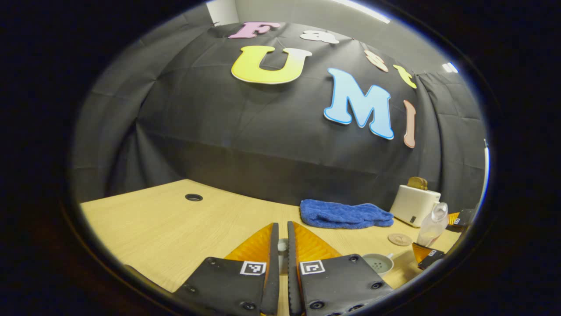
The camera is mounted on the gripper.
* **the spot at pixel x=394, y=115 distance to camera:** 49.5 centimeters.
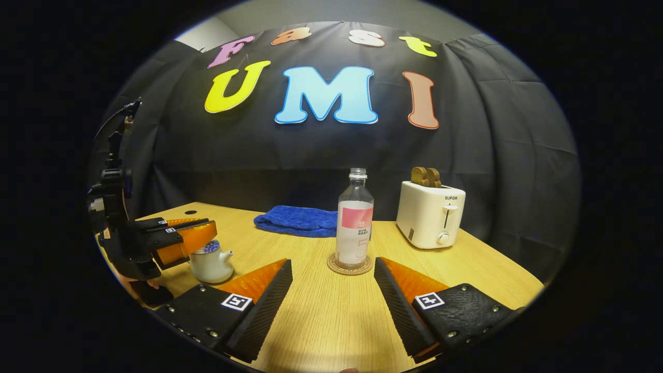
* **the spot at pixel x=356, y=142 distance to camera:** 51.3 centimeters.
